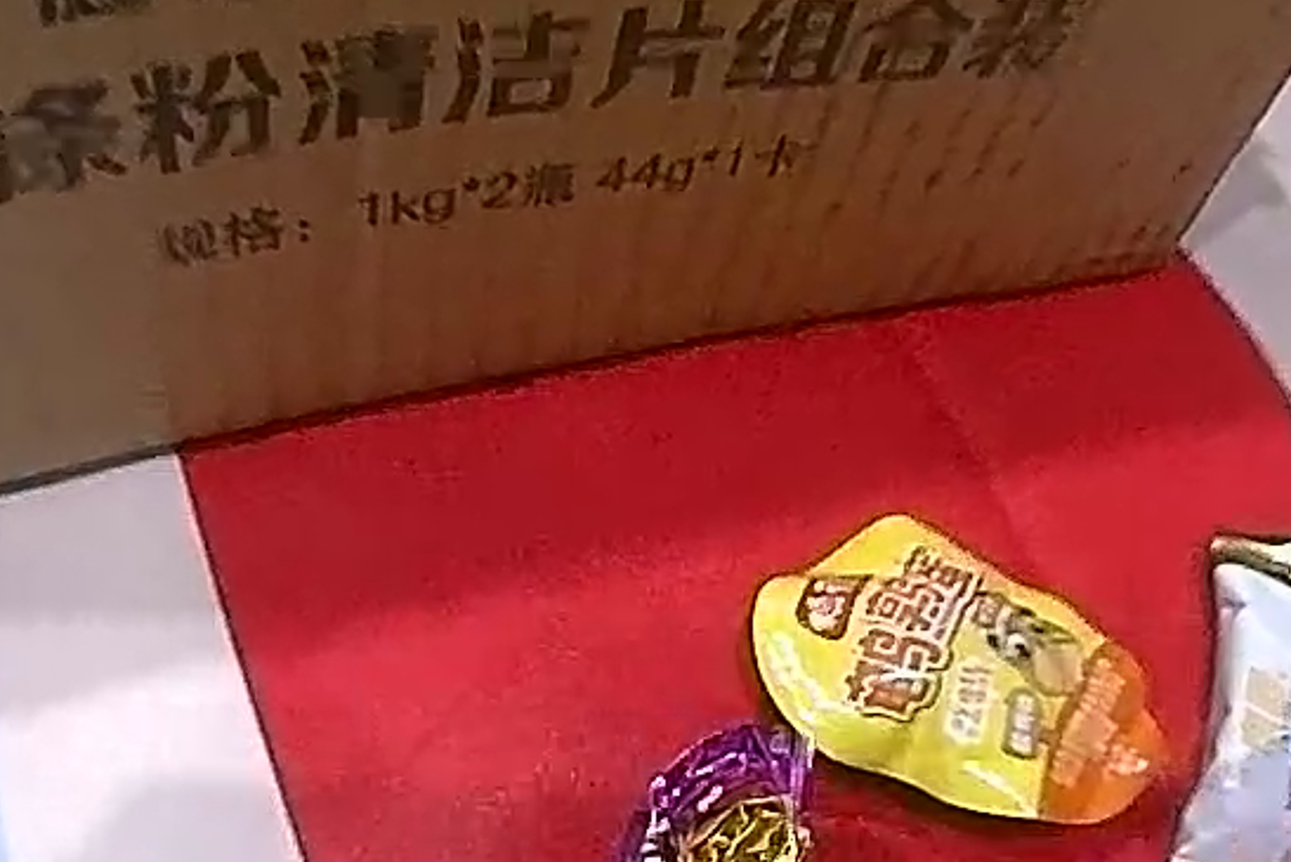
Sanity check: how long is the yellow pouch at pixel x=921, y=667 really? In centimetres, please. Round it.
approximately 5 centimetres
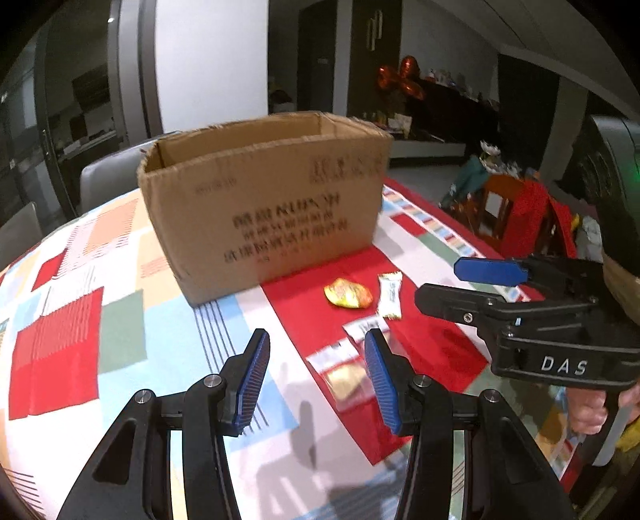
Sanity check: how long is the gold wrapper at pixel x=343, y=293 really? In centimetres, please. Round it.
approximately 5 centimetres
